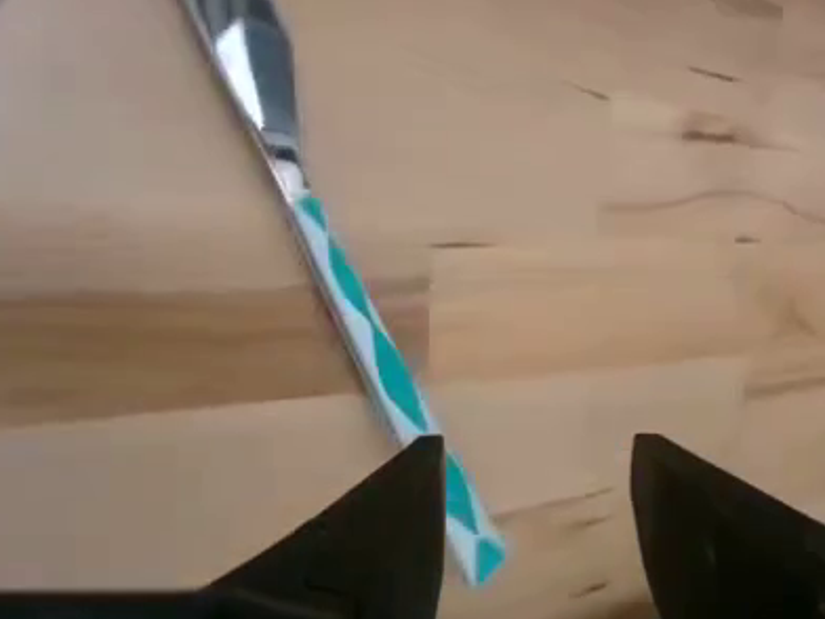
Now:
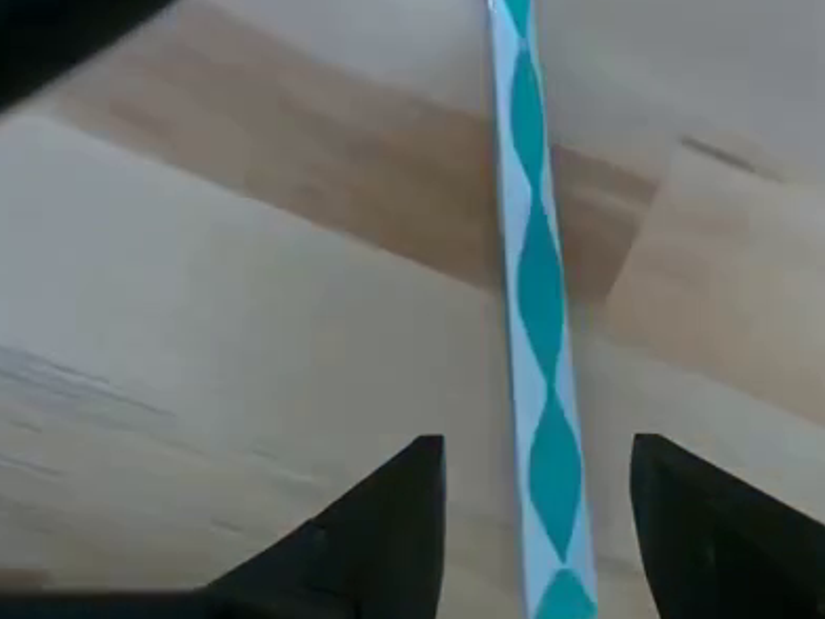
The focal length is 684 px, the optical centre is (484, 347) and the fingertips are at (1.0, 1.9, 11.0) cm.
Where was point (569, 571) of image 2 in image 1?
[485, 538]
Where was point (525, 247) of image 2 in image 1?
[375, 353]
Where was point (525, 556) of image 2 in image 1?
[449, 539]
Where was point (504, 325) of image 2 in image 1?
[376, 409]
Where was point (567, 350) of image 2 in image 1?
[423, 402]
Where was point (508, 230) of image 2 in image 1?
[360, 348]
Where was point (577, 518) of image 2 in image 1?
[473, 504]
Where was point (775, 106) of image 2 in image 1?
[473, 203]
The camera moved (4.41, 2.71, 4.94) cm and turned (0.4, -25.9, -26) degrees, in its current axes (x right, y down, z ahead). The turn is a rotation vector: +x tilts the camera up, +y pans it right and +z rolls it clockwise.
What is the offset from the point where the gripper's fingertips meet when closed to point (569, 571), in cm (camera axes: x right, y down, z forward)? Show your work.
In image 1: (485, 538)
Lens distortion: small
Corrected for the turn = (485, 538) rotated by (-0.4, 25.9, 26) degrees = (708, 611)
Disparity in x = 708 - 569 = 139 px
Pixels from centre = 708 - 484 = 224 px
Depth = (focal length · move right - pixels from centre · move ahead) / disparity = (684 · 4.41 - 224 · 4.94) / 139 = (3016.44 - 1106.56) / 139 = 1909.88 / 139 = 13.7 cm
Right of the camera = (x - centre x) · depth / focal length = (569 - 484) · 13.7 / 684 = 1.7 cm
Down from the camera = (y - centre y) · depth / focal length = (571 - 347) · 13.7 / 684 = 4.5 cm
From the fingertips = (right, down, depth) - fingertips = (1.7, 4.5, 13.7) - (1.0, 1.9, 11.0) = (0.7, 2.6, 2.7) cm
Between the fingers? no
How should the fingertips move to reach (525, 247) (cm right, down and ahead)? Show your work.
In image 1: (375, 353)
Lens distortion: small
Corrected for the turn = (375, 353) rotated by (-0.4, 25.9, 26) degrees = (688, 380)
Disparity in x = 688 - 525 = 163 px
Pixels from centre = 688 - 484 = 204 px
Depth = (focal length · move right - pixels from centre · move ahead) / disparity = (684 · 4.41 - 204 · 4.94) / 163 = (3016.44 - 1007.76) / 163 = 2008.68 / 163 = 12.3 cm
Right of the camera = (x - centre x) · depth / focal length = (525 - 484) · 12.3 / 684 = 0.7 cm
Down from the camera = (y - centre y) · depth / focal length = (247 - 347) · 12.3 / 684 = -1.8 cm
From the fingertips = (right, down, depth) - fingertips = (0.7, -1.8, 12.3) - (1.0, 1.9, 11.0) = (-0.3, -3.7, 1.3) cm
Between the fingers? no
